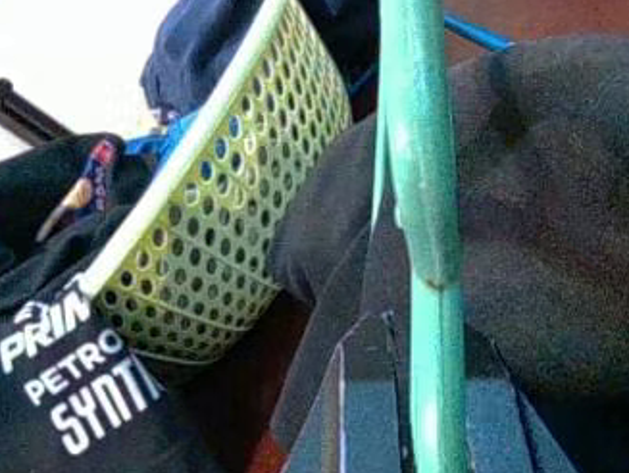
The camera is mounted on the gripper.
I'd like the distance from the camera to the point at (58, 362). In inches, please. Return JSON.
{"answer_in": 10.2}
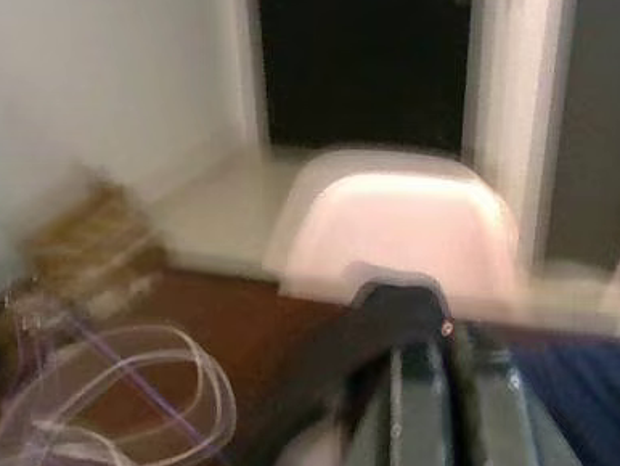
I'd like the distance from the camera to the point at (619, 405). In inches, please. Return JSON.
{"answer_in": 14.5}
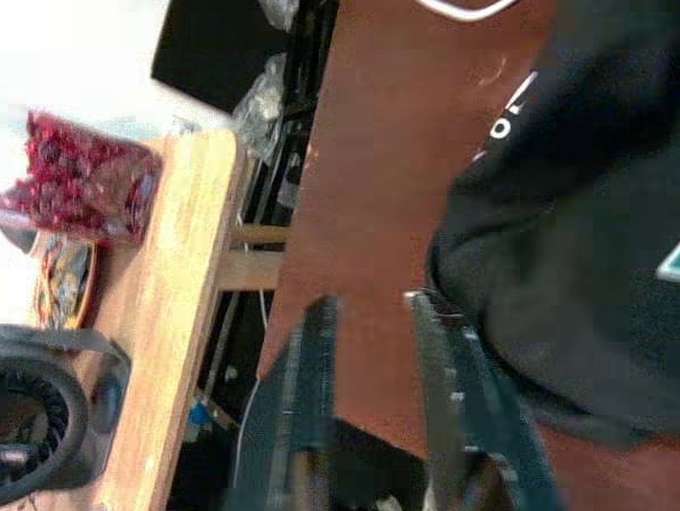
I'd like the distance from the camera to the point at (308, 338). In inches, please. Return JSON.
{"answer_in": 3.4}
